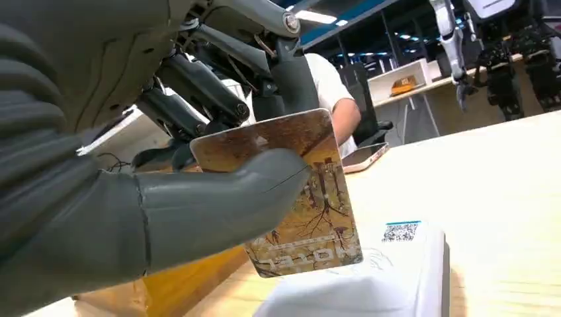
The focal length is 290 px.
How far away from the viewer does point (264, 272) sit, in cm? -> around 16.1 cm
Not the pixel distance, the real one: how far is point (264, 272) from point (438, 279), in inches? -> around 3.5 in
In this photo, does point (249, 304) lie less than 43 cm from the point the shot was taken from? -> yes
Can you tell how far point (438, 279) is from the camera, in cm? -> around 12.2 cm
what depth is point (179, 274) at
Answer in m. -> around 0.232 m
